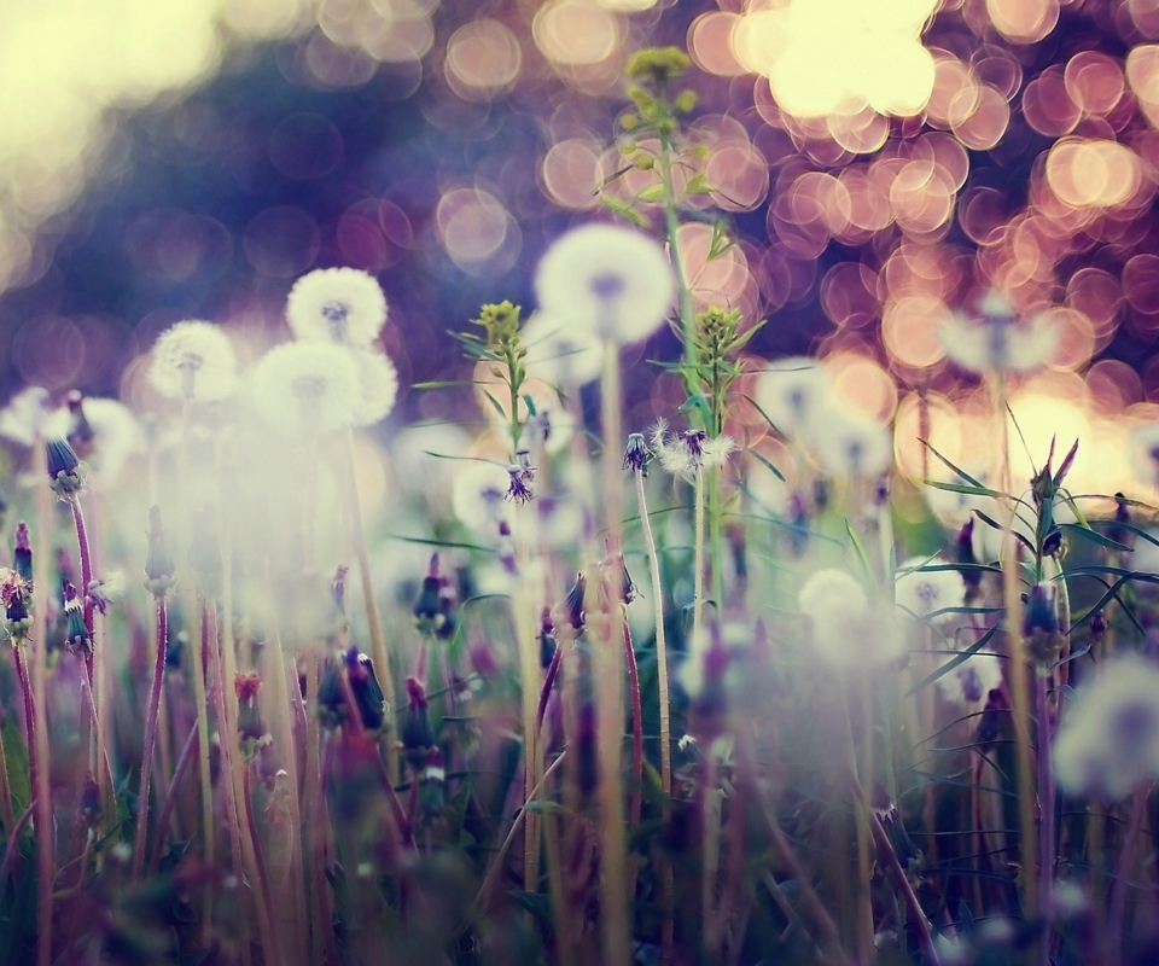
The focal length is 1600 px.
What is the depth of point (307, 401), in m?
0.57
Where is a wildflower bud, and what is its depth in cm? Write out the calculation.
Pixel: (417, 726)
Edge pixels: (414, 678), (417, 770)
Span in pixels = √((417 - 414)² + (770 - 678)²) = 92 px
Physical span ≈ 3.0 cm
Depth = focal length × physical span / span in pixels = 1600 × 3.0 / 92 = 52.2 cm
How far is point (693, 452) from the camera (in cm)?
53.1
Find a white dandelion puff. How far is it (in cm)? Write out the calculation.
Pixel: (607, 281)
Edge pixels: (540, 265), (673, 298)
Span in pixels = √((673 - 540)² + (298 - 265)²) = 137 px
Physical span ≈ 4.8 cm
Depth = focal length × physical span / span in pixels = 1600 × 4.8 / 137 = 56.1 cm
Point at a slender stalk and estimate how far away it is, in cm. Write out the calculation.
Pixel: (663, 713)
Edge pixels: (641, 470), (670, 959)
Span in pixels = √((670 - 641)² + (959 - 470)²) = 490 px
Physical span ≈ 15.8 cm
Depth = focal length × physical span / span in pixels = 1600 × 15.8 / 490 = 51.6 cm
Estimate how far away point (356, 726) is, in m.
0.51
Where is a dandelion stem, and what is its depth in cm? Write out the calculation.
Pixel: (150, 735)
Edge pixels: (135, 880), (164, 595)
Span in pixels = √((164 - 135)² + (880 - 595)²) = 286 px
Physical span ≈ 9.6 cm
Depth = focal length × physical span / span in pixels = 1600 × 9.6 / 286 = 53.7 cm
